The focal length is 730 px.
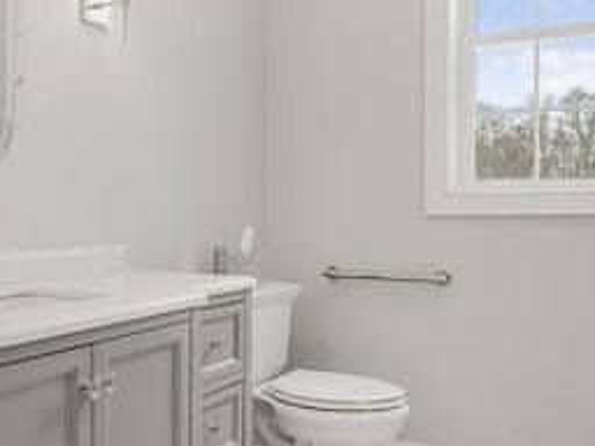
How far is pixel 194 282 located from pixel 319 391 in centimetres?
77

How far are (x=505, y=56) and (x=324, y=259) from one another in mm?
1103

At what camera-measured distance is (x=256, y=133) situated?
10.6 feet

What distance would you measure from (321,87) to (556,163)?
100 cm

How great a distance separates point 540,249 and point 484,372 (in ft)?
1.72

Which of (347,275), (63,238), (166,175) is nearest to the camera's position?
(63,238)

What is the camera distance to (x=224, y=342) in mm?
1995

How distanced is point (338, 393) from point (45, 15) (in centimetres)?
152

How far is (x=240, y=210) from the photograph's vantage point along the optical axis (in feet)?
10.2

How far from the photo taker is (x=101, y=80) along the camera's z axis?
7.52ft

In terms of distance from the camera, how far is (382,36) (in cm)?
307

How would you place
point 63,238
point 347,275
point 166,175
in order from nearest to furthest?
1. point 63,238
2. point 166,175
3. point 347,275

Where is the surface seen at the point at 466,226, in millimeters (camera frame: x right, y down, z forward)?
(653, 13, 2945)

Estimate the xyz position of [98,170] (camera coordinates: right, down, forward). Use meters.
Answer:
(-0.63, -0.17, 2.28)

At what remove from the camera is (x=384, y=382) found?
291 cm

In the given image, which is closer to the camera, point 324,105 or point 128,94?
point 128,94

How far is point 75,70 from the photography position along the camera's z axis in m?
2.18

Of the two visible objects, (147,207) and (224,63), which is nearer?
(147,207)

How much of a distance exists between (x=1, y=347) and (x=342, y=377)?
1.71 m

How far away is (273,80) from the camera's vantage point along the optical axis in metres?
3.29

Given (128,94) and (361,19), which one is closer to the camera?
(128,94)

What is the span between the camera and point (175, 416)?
1696 mm

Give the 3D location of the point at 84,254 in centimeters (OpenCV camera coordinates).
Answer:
(-65, 10, 219)
